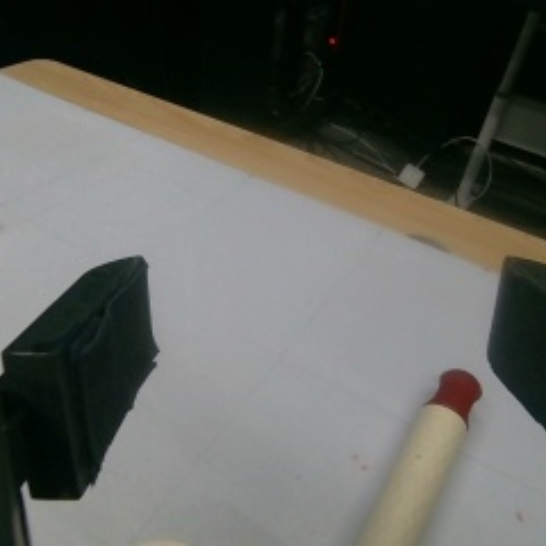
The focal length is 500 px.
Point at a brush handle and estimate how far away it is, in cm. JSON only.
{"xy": [410, 492], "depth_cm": 20.7}
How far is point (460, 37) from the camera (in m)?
1.496
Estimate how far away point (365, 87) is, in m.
1.866
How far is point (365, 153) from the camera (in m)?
1.904
